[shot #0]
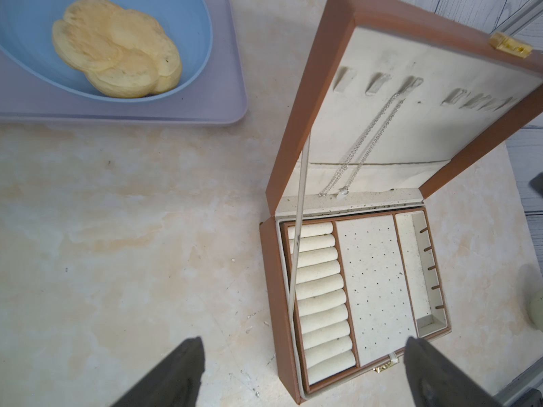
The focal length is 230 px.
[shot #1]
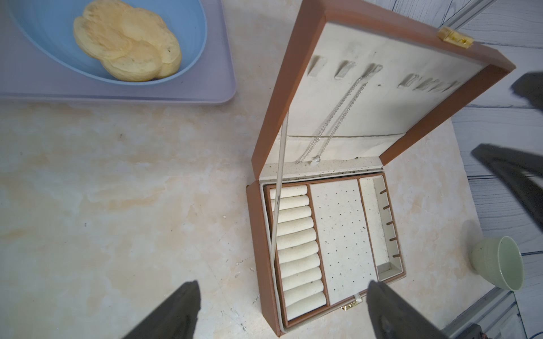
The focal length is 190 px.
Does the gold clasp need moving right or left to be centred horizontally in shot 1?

Left.

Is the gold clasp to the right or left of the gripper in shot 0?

Right.

